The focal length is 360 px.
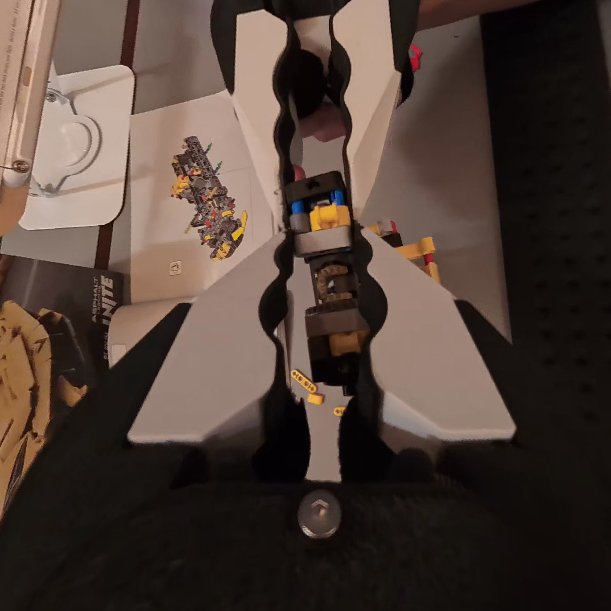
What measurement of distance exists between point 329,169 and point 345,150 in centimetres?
26.7

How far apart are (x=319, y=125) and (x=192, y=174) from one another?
0.28m

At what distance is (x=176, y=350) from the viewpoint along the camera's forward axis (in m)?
0.08

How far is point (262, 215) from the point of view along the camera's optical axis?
40.4cm

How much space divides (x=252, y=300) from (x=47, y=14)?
431mm

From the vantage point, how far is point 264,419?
0.241ft

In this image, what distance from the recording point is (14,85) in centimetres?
32.7

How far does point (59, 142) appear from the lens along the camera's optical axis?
48.3 cm

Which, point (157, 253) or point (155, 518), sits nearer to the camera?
point (155, 518)

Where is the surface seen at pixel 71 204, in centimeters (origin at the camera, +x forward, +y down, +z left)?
(47.9, -13.7, 30.4)

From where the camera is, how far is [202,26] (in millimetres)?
443

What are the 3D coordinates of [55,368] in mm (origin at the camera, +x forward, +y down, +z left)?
(372, 56, 238)

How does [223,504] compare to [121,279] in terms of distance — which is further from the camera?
[121,279]

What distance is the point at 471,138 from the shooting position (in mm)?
346

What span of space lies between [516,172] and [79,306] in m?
0.46

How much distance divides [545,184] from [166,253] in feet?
1.35

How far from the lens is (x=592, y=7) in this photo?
0.29 meters

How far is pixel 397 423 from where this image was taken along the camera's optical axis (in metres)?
0.07

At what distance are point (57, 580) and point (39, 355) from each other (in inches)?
14.77

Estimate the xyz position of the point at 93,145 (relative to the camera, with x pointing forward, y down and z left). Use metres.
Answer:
(0.470, -0.214, 0.277)
